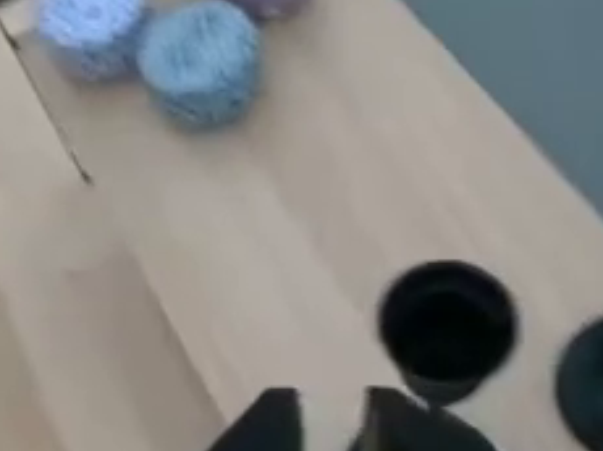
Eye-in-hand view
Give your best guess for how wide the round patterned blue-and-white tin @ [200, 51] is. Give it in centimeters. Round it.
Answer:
Probably around 6 cm.
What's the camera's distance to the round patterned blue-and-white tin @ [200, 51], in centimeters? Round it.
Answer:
Maybe 42 cm.
